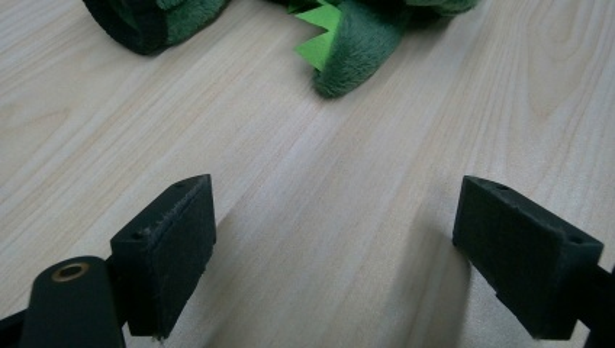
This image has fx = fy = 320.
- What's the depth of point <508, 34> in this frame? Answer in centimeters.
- about 15.2cm
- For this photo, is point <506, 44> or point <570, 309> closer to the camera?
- point <570, 309>
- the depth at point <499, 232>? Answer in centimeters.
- about 7.3cm
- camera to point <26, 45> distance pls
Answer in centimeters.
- about 14.7cm
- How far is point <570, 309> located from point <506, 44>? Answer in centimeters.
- about 13.2cm
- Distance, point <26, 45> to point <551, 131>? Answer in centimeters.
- about 23.4cm
